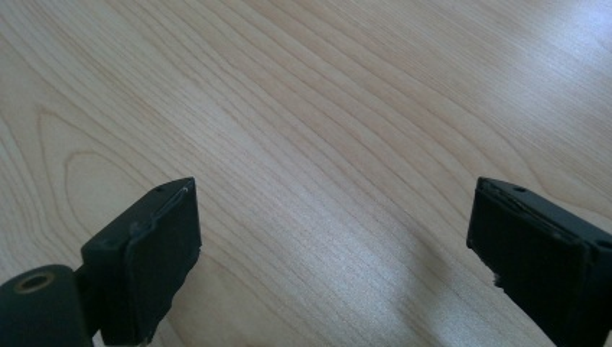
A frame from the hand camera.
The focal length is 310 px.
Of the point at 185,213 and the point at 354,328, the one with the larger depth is the point at 354,328.
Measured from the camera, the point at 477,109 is 14.5 cm away.
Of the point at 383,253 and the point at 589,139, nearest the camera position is the point at 383,253.
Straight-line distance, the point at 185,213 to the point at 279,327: 4.9 cm.
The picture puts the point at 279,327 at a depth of 10.0 cm.
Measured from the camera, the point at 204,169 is 12.4 cm away.
